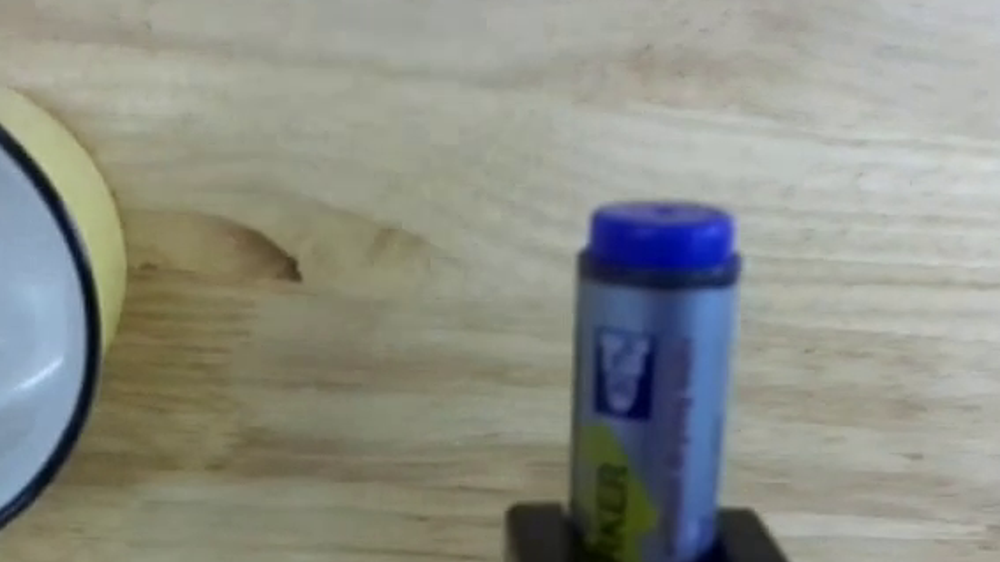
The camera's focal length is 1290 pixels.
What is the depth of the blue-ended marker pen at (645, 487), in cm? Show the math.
Actual size ≈ 1.8 cm
Opposite edges: (570, 483), (716, 492)
Size in the image = sqrt((716 - 570)^2 + (492 - 483)^2) = 146 px
Distance from the camera = focal length * actual size / size in the image = 1290 * 1.8 / 146 = 15.9 cm
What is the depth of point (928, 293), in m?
0.339
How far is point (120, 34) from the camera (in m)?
0.305
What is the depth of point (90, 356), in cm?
24.0
